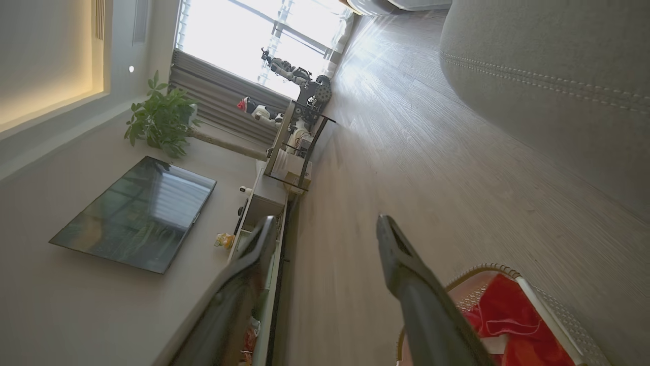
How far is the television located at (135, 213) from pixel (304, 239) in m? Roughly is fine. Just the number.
1.5
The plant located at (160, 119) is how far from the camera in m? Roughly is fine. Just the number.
3.0
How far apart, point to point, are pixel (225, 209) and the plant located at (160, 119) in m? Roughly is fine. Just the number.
1.5
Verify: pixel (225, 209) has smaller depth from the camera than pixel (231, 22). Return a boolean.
true
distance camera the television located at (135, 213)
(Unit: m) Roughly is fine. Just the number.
2.1
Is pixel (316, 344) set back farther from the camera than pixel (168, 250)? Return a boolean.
false
